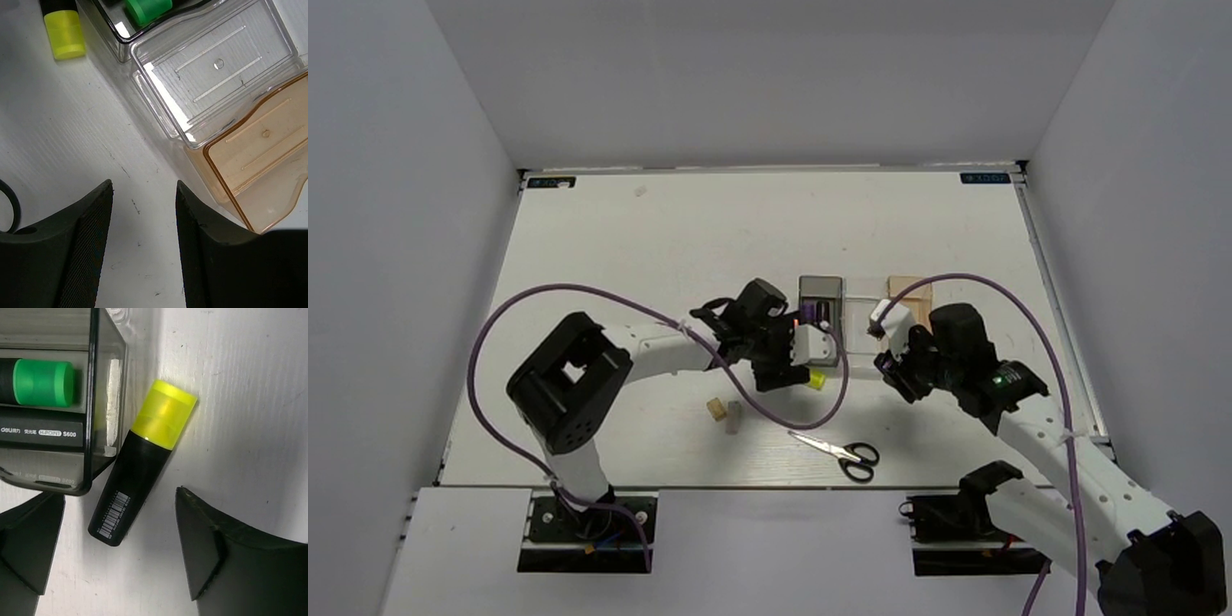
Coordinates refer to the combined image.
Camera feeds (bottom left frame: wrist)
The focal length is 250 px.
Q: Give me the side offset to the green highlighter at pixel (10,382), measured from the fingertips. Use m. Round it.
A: I'd say 0.06m left.
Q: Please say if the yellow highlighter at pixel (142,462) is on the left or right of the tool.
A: Right, I think.
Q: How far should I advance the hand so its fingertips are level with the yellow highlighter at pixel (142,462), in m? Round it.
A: Something like 0.01m.
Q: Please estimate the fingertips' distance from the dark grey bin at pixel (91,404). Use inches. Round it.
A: Something like 3in.
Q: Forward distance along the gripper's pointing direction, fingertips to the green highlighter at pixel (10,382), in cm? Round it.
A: About 5cm along the axis.
